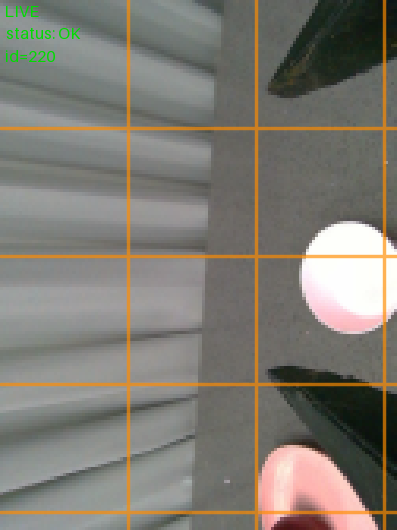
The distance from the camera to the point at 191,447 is 718 mm.
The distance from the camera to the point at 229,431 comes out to 620 mm.
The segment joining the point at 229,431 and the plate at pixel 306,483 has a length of 189 mm.
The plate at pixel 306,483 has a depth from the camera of 456 mm.
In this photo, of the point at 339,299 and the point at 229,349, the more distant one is the point at 229,349.
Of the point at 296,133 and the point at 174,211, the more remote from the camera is the point at 174,211.
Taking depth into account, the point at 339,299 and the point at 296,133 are 249 mm apart.
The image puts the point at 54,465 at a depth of 541 mm.
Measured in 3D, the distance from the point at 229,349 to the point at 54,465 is 353 mm.
